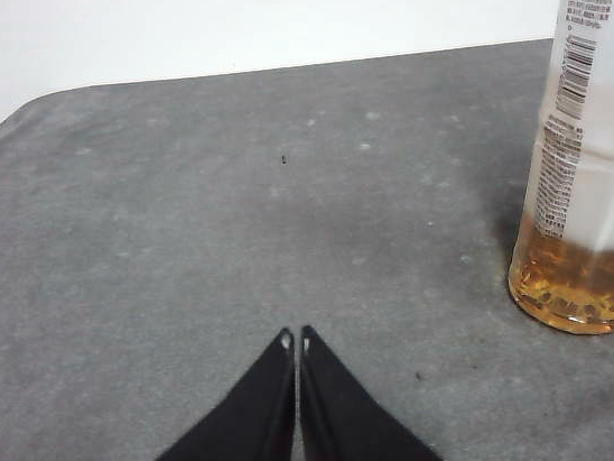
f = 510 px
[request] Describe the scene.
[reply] A mottled grey surface fills most of the view, with a plain white background behind it. A partly visible container with a printed label and an amber lower part stands at the right edge. Dark gripper tips reach in from the bottom.
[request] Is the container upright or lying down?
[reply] The container is standing upright.
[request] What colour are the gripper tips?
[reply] Black or dark grey
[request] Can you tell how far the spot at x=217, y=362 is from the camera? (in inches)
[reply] 10.7
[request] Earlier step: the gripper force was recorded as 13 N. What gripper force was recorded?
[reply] The recorded gripper force was 13 N.
